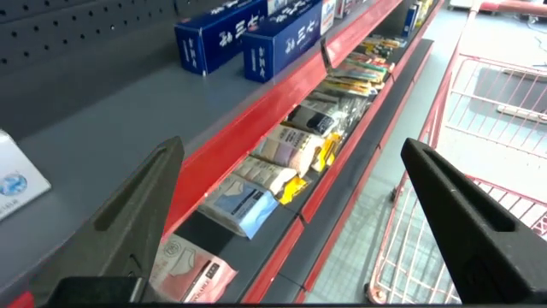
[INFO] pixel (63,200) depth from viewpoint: 8.4 in
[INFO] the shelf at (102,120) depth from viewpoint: 11.2 in
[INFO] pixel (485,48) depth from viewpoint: 96.1 in
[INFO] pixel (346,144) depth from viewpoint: 35.0 in
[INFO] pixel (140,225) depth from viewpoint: 3.5 in
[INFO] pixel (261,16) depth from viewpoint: 16.3 in
